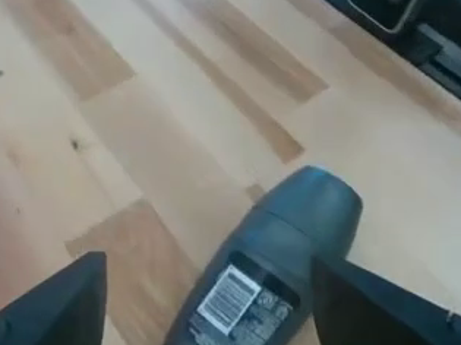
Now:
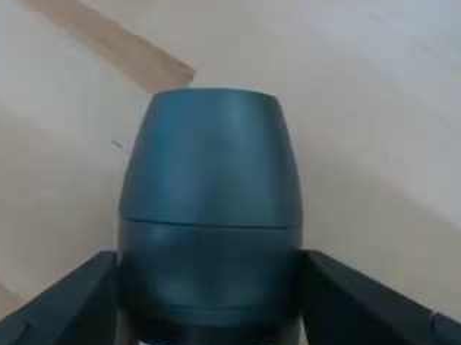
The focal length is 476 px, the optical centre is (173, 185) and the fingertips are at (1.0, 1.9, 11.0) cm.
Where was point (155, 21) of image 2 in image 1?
[292, 120]
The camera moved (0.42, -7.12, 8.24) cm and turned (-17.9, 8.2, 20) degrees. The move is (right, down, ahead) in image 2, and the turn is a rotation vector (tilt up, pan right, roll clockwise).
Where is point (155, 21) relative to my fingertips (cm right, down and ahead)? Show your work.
Match in image 1: (292, 120)
Lens distortion: small
With the camera's turn undone = (292, 120) rotated by (17.9, -8.2, -20) degrees = (172, -67)
Parallax in y = -67 - 21 = -88 px
Pixels from centre = -67 - 185 = -252 px
Depth = (focal length × move down - pixels from centre × move ahead) / parallax = (476 × (-7.12) - (-252) × 8.24) / (-88) = (-3389.12 - (-2076.48)) / (-88) = -1312.64 / (-88) = 14.9 cm
Right of the camera = (x - centre x) × depth / focal length = (155 - 173) × 14.9 / 476 = -0.6 cm
Down from the camera = (y - centre y) × depth / focal length = (21 - 185) × 14.9 / 476 = -5.1 cm
From the fingertips = (right, down, depth) - fingertips = (-0.6, -5.1, 14.9) - (1.0, 1.9, 11.0) = (-1.6, -7.0, 3.9) cm
Between the fingers? no
